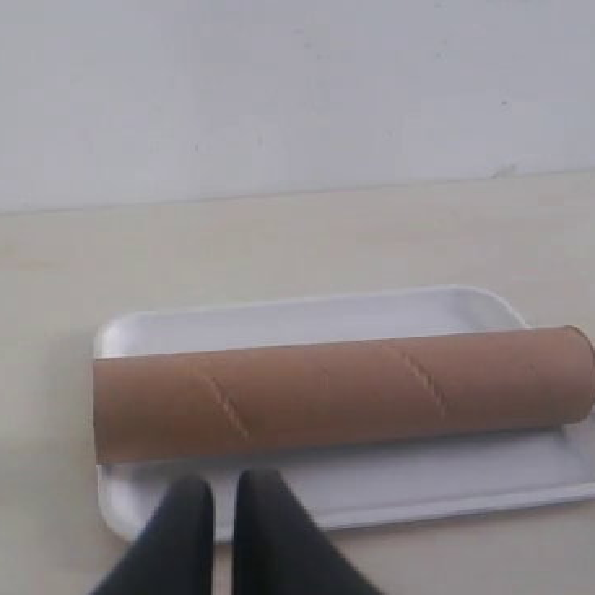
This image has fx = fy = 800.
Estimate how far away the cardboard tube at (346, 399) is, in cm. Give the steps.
Actual span ≈ 4.8 cm
Endpoints: (342, 343), (349, 442)
Span in pixels = √((349 - 342)² + (442 - 343)²) = 99 px
Depth = focal length · actual span / span in pixels = 800 · 4.8 / 99 = 38.8 cm
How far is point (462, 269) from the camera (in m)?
0.57
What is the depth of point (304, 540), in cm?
9.4
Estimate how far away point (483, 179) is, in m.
0.71
